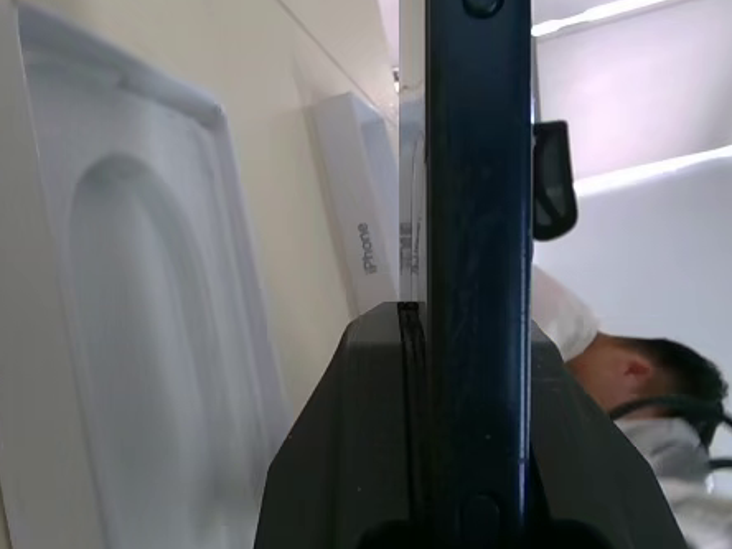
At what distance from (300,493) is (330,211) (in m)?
0.360

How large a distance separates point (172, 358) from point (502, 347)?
0.530 ft

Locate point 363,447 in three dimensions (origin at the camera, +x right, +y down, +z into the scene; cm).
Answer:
(0.0, 1.7, 6.5)

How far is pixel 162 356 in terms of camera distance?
7.75 inches

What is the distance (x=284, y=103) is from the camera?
0.377 meters

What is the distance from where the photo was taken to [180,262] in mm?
217

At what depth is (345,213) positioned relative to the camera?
428 millimetres

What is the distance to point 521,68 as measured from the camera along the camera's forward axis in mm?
59

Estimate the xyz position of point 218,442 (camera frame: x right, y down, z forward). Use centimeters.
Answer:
(-4.9, 5.6, 21.8)

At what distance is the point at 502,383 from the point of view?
0.058 meters

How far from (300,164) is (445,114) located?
334mm

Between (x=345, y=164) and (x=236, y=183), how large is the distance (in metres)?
0.190

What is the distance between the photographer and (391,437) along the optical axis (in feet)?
0.217

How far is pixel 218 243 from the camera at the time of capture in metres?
0.240

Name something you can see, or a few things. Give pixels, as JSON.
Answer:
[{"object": "white box", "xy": [370, 220]}]
